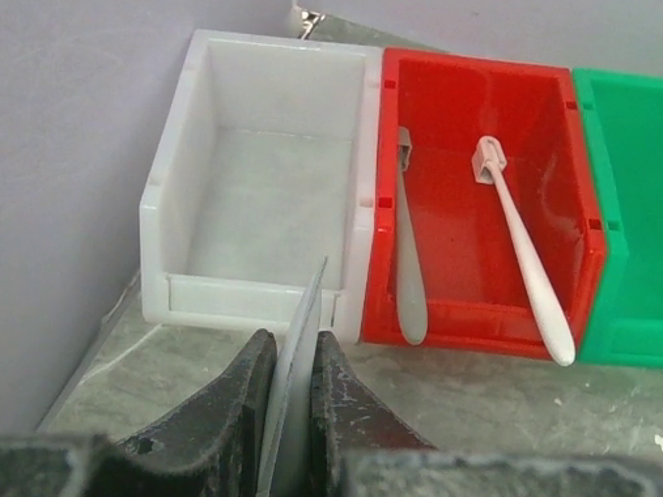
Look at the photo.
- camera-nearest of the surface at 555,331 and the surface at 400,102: surface at 555,331
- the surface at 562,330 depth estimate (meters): 0.287
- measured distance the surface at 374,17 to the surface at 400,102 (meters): 0.155
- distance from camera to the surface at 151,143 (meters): 0.354
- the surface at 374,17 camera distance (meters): 0.501
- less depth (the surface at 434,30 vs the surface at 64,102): surface at 64,102
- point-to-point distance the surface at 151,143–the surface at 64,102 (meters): 0.089
